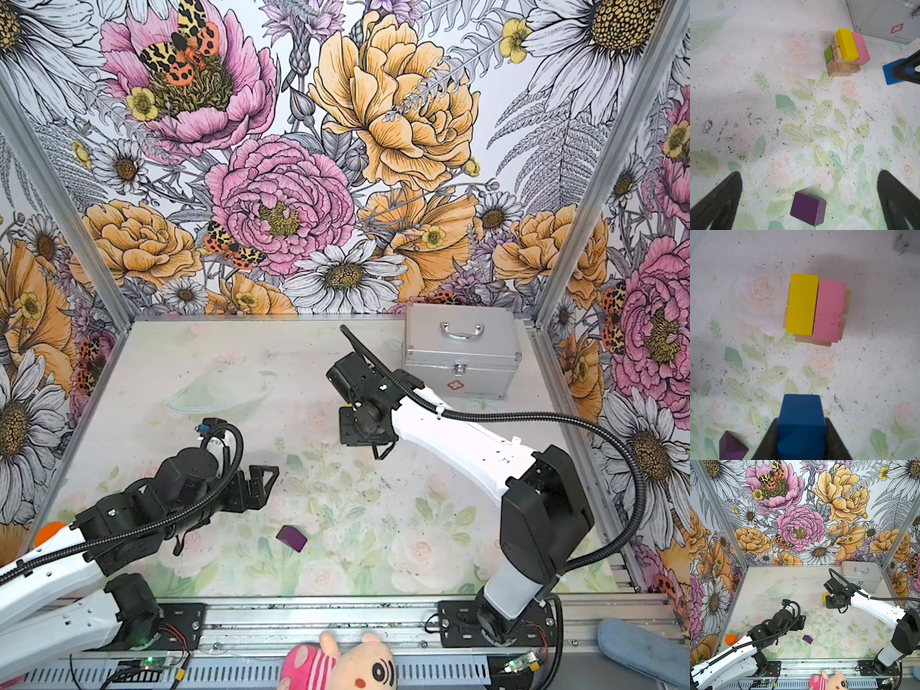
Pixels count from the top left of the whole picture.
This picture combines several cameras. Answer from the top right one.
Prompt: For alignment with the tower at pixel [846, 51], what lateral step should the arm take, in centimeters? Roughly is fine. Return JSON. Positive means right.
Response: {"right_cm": 7}

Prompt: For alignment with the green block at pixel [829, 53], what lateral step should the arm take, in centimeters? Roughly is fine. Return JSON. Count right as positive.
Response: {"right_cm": 5}

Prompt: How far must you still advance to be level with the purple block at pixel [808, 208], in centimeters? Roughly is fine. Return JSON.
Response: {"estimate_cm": 6}

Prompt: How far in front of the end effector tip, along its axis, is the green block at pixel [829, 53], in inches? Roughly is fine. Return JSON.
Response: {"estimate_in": 11}

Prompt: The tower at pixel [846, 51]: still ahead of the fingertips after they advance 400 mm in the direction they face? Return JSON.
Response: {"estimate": false}

